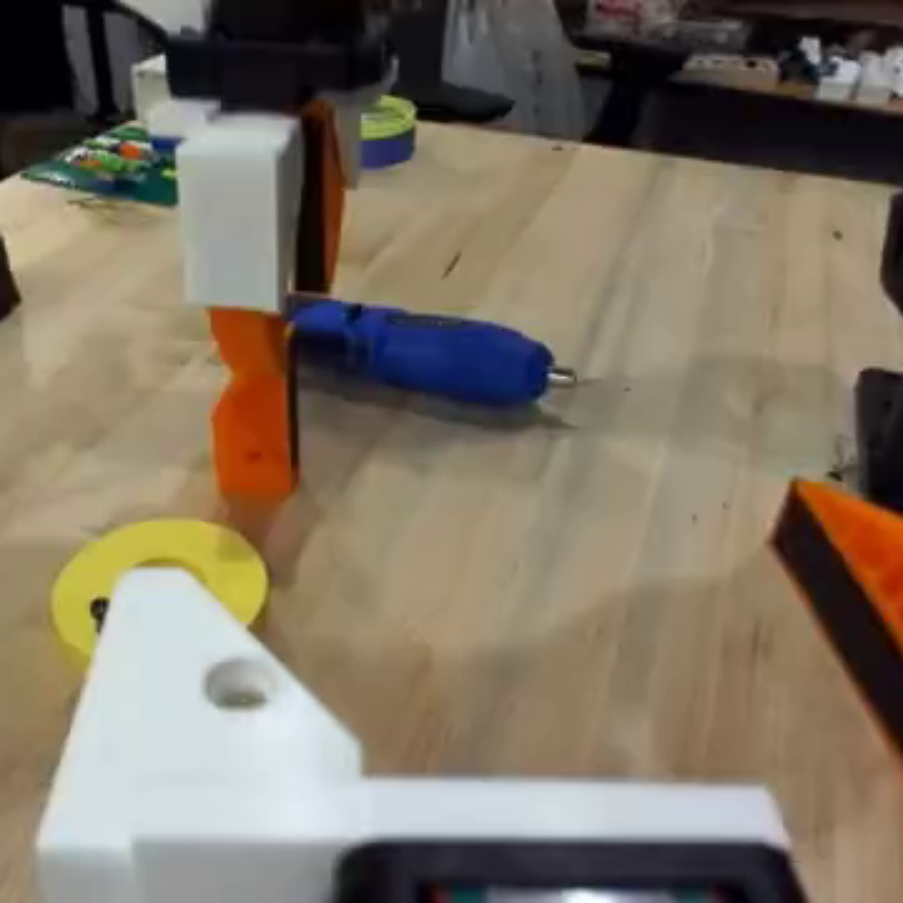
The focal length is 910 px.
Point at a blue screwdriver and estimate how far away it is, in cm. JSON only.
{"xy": [470, 362], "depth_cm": 50.8}
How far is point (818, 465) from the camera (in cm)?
49.0
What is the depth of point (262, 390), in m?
0.43
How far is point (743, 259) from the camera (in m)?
0.71
